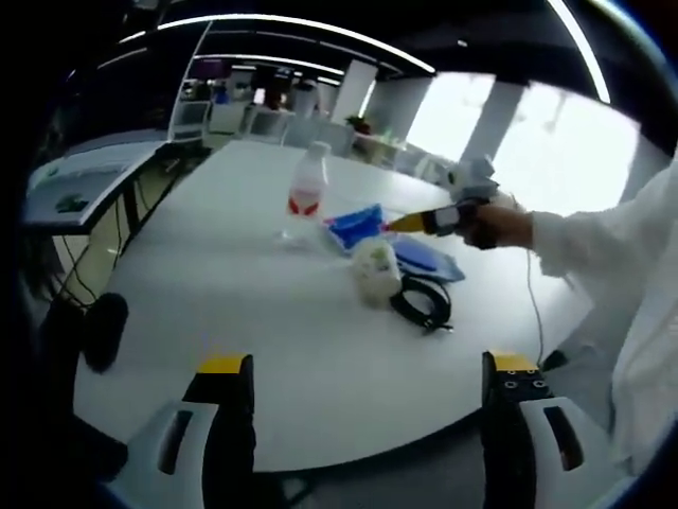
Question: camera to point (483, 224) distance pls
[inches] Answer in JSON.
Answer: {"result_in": 11.8}

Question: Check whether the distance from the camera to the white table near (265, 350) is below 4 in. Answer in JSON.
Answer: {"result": false}

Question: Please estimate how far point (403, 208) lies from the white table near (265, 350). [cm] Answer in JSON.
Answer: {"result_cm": 64.0}

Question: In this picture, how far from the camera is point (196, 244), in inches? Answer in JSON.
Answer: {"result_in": 11.5}

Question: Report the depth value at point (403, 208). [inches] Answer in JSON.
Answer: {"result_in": 29.1}

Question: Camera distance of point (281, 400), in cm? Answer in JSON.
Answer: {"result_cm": 17.8}

